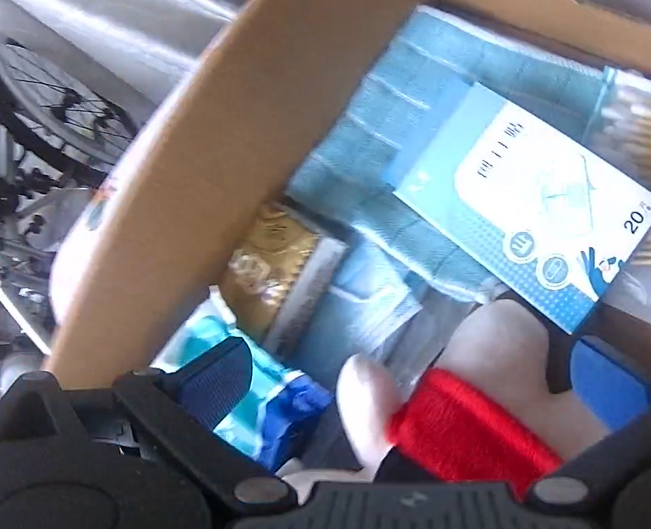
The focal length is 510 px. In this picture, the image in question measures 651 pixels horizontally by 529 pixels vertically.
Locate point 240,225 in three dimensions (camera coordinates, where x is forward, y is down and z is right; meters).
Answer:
(0.290, -0.022, -0.049)

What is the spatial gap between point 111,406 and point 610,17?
10.38 inches

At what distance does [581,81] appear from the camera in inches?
8.97

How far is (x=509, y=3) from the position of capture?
250 mm

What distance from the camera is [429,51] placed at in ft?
0.920

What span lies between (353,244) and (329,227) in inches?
0.76

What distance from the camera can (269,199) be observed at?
29.7 centimetres

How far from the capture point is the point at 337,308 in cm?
28.1

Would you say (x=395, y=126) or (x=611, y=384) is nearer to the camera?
(x=611, y=384)

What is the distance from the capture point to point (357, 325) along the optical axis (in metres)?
0.273

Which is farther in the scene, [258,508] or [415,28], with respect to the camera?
[415,28]

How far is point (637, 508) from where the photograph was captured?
0.166 feet

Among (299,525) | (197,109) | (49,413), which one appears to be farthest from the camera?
(197,109)

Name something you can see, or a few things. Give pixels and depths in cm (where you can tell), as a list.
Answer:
- plush toy (503, 353)
- light blue folded towel (408, 80): 28.6 cm
- open cardboard box (244, 114): 25.0 cm
- gold foil packet (272, 257): 28.4 cm

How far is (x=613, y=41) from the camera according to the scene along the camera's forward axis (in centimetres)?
21.7

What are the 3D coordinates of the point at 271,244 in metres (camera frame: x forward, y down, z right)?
(0.286, -0.011, -0.031)

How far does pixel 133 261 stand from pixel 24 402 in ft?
0.565

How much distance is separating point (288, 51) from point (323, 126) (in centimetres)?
6.1
